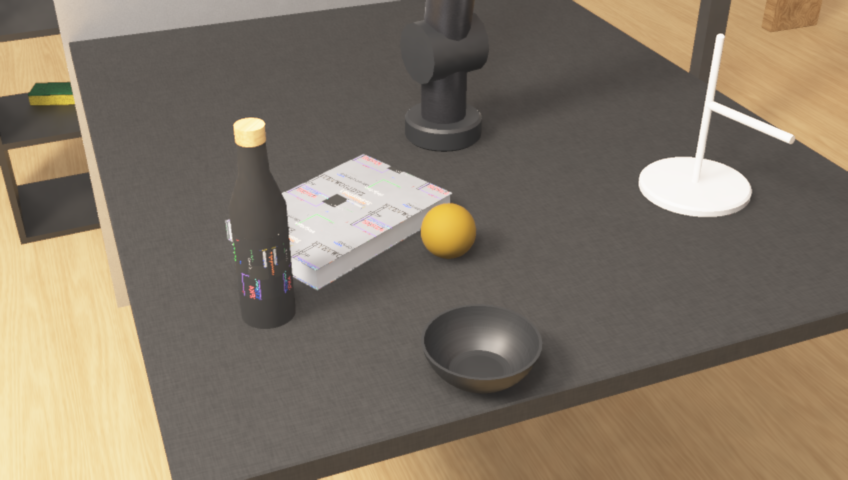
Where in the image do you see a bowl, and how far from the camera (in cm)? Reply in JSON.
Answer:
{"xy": [481, 347], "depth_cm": 101.5}

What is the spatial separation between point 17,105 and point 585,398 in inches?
72.72

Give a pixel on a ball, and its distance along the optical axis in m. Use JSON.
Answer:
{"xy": [448, 231], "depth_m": 1.126}

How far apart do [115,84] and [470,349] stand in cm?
90.2

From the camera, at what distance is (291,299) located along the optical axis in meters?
1.05

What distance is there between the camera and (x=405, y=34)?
4.475 ft

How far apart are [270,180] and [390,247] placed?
0.818 ft

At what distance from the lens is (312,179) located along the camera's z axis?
4.190 ft

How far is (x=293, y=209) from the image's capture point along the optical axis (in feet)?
3.98

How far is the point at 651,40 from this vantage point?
3455mm

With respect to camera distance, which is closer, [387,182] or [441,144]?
[387,182]

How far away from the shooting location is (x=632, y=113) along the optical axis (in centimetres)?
151.9

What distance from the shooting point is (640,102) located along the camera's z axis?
5.100ft

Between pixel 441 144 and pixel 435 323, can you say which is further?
pixel 441 144

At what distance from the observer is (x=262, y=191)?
0.97 meters

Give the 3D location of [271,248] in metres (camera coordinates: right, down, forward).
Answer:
(-0.158, 0.009, 0.999)

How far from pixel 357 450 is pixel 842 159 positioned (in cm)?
220.5

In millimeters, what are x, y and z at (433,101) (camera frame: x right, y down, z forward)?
(14, -200, 1390)

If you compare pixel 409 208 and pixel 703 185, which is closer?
pixel 409 208
